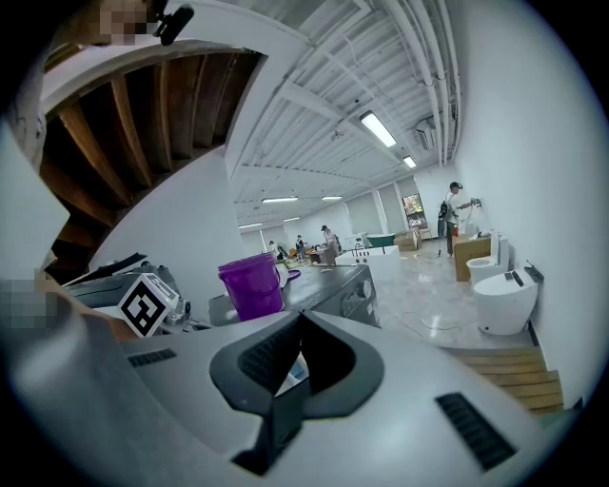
how much behind the bucket near (252, 286) is pixel (360, 190)
Report lengths in metres. -> About 4.50 m.
Let me know the depth of pixel (425, 279). Report lengths in metres. -> 2.16 m or so.
Is the camera more than 9 m away from pixel (240, 217)? Answer yes or no. -> no
Please tell me the depth of pixel (352, 127) as seen from the camera. Report lengths in metres. -> About 1.69 m.
Pixel (310, 234) is how far from the camera? Report lengths in metres. -> Looks like 4.99 m.
Quick check: how far is the bucket near (252, 286) from pixel (229, 176)? Report lengths in metres. -> Roughly 2.53 m in a straight line.
